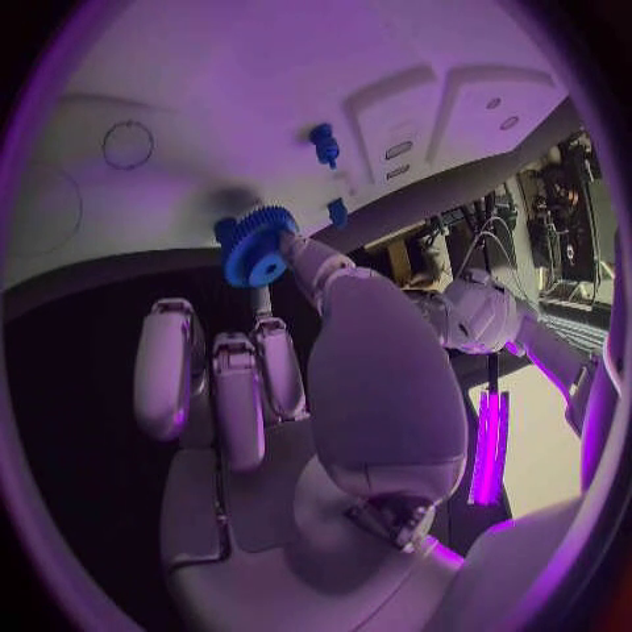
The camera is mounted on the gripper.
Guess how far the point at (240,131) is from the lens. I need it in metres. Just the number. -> 0.064
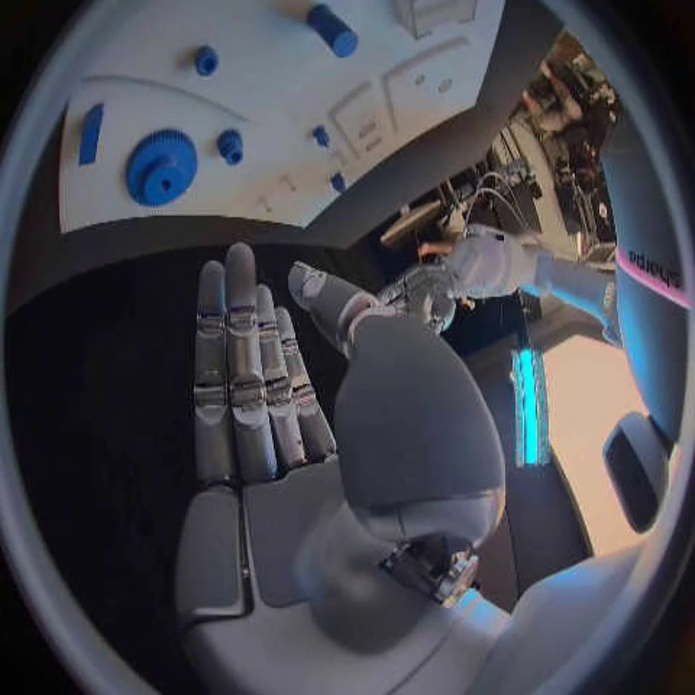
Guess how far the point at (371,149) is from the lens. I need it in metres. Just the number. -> 0.237
